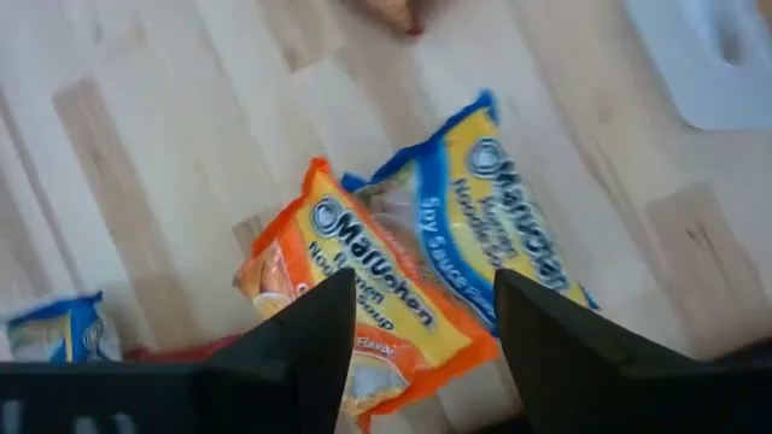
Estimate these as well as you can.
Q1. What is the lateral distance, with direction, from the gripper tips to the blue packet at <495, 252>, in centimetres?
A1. right: 4.5

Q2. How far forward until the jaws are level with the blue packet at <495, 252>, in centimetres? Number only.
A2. 9.4

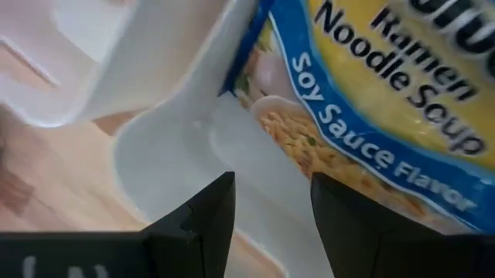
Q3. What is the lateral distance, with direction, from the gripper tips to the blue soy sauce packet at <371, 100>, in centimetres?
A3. right: 3.2

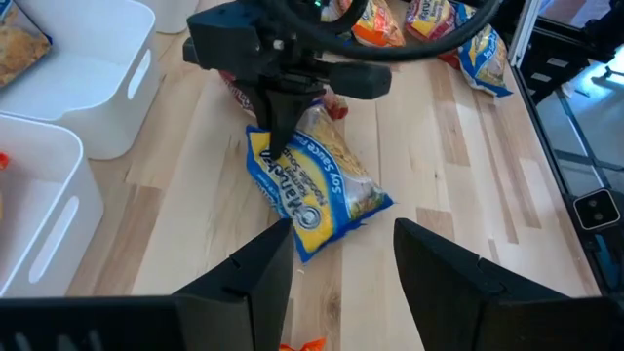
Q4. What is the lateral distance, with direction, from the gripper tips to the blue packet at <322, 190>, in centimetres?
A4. left: 0.4

